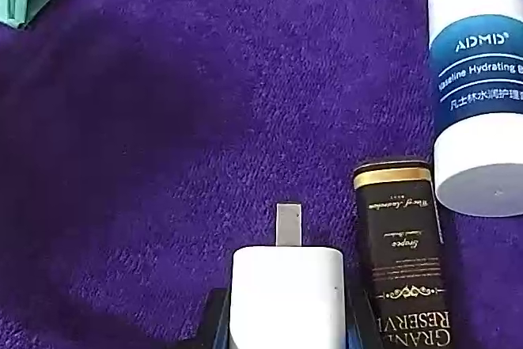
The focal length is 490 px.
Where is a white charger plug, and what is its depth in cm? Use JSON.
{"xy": [288, 328], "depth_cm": 10.4}
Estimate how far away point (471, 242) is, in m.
0.133
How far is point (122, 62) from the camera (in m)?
0.178
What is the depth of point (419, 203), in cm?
13.1
